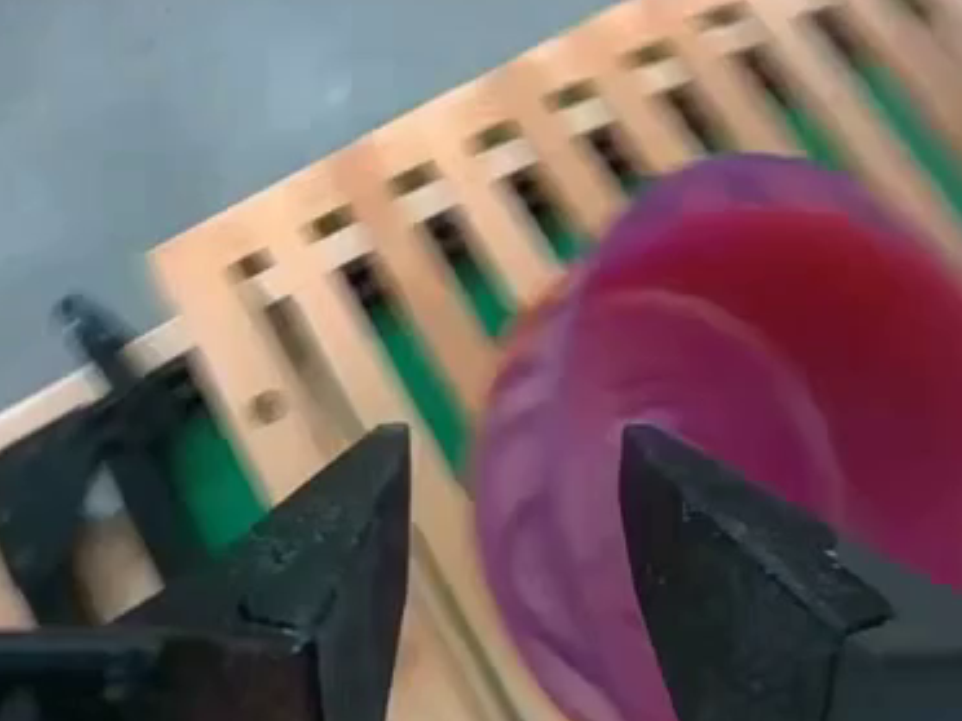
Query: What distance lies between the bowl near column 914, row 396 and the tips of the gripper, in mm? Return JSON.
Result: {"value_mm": 119}
